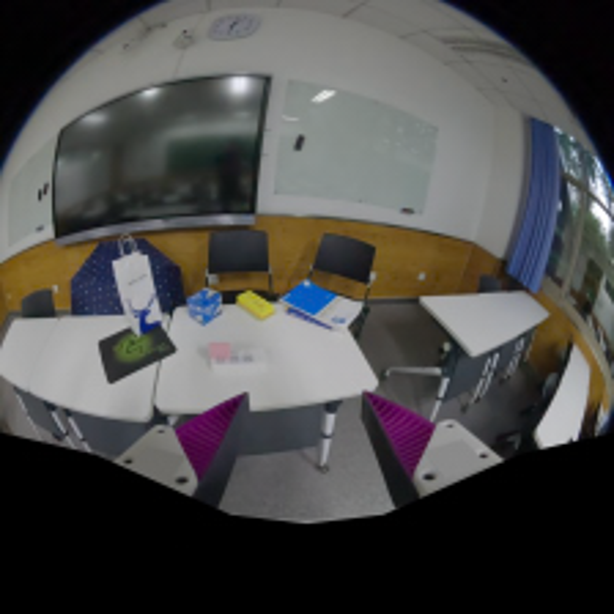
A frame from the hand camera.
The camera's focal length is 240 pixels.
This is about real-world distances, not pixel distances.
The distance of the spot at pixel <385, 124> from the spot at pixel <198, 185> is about 1.57 m.
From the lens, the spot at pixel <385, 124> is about 1.50 m away.
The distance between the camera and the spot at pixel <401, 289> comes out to 2.68 m.
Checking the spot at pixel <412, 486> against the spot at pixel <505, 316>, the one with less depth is the spot at pixel <412, 486>.
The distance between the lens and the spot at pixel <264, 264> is 1.69 m.
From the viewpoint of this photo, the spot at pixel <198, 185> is 1.38 m away.
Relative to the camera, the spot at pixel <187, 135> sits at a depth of 1.13 m.
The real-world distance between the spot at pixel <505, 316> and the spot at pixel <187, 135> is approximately 2.60 m.
